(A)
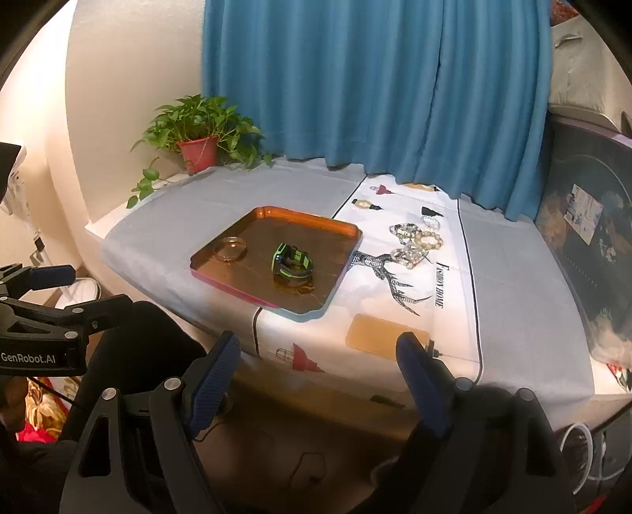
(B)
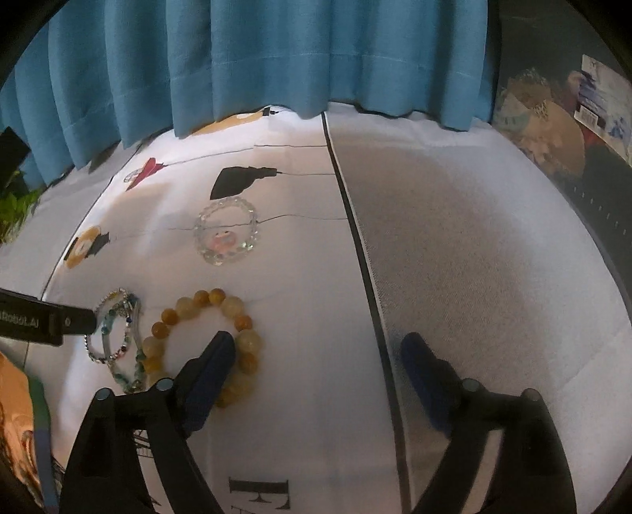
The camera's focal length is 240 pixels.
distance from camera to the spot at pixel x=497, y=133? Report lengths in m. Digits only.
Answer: 0.284
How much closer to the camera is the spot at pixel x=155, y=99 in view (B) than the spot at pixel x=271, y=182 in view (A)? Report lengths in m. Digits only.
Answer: 0.454
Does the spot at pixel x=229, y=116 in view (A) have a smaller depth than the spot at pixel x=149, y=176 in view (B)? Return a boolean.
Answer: false
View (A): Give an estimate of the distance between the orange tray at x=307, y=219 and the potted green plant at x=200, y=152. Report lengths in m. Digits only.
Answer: 0.500
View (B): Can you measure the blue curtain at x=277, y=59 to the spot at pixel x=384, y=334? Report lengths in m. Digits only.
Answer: 0.361
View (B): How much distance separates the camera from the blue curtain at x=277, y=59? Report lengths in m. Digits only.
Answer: 0.247
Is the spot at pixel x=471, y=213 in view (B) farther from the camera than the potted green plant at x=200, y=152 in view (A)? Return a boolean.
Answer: false
